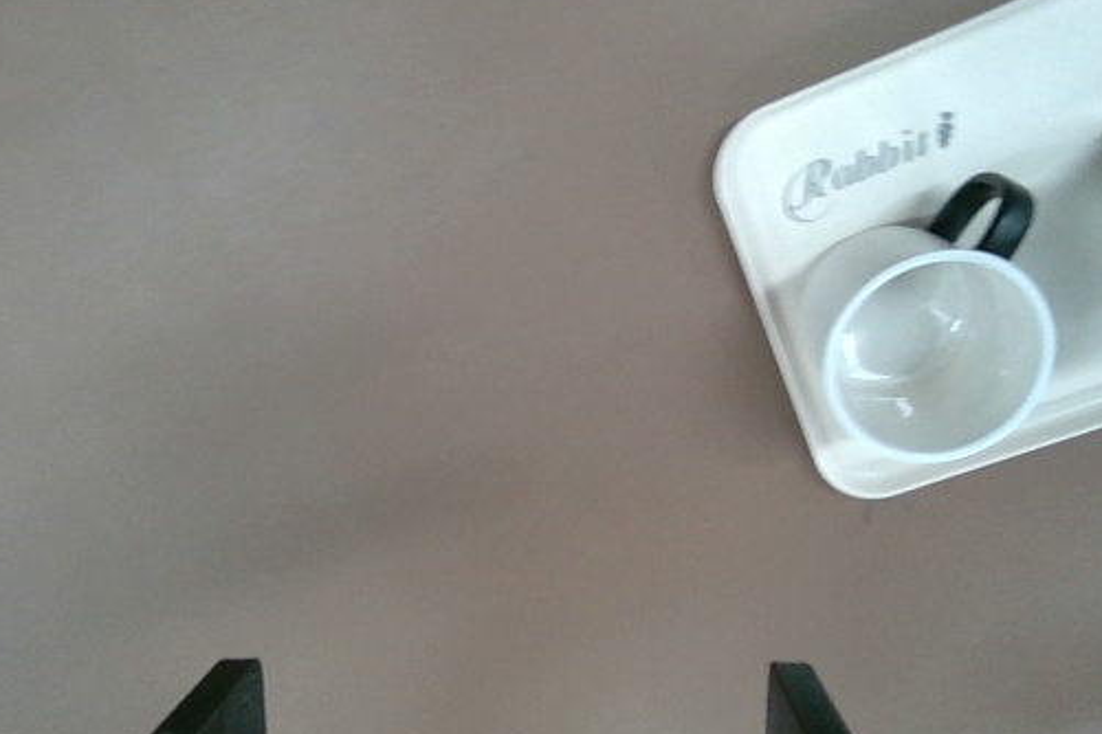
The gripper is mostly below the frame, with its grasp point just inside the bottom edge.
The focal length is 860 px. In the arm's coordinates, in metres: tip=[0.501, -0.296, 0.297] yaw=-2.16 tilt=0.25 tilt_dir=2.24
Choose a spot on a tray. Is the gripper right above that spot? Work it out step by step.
Tray: pixel (1019, 91)
Going straight down, the gripper lands at: (594, 317)
Offset right in the picture ≈ 0.202 m
Offset up in the picture ≈ 0.111 m
Picture right, in the arm's axes = (cos(yaw), sin(yaw)) = (cos(-2.16), sin(-2.16)) = (-0.556, -0.831)
Picture up, in the arm's axes = (-sin(yaw), cos(yaw)) = (0.831, -0.556)
Move = offset right × picture right + offset up × picture up = 0.202 × (-0.556, -0.831) + 0.111 × (0.831, -0.556) = (-0.020, -0.230) m
New position = tip + move = (0.501, -0.296) + (-0.020, -0.230) = (0.481, -0.526) m
Distance to move = √((-0.020)² + (-0.230)²) = 0.231 m
Lined up (within 0.02 m)? 0.231 ≥ 0.02, so no
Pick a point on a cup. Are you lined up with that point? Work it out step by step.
Cup: pixel (931, 337)
Going straight down, the gripper lands at: (594, 317)
Offset right in the picture ≈ 0.177 m
Offset up in the picture ≈ -0.011 m
Picture right, in the arm's axes = (cos(yaw), sin(yaw)) = (cos(-2.16), sin(-2.16)) = (-0.556, -0.831)
Picture up, in the arm's axes = (-sin(yaw), cos(yaw)) = (0.831, -0.556)
Move = offset right × picture right + offset up × picture up = 0.177 × (-0.556, -0.831) + (-0.011) × (0.831, -0.556) = (-0.108, -0.141) m
New position = tip + move = (0.501, -0.296) + (-0.108, -0.141) = (0.393, -0.437) m
Distance to move = √((-0.108)² + (-0.141)²) = 0.178 m
Lined up (within 0.02 m)? 0.178 ≥ 0.02, so no
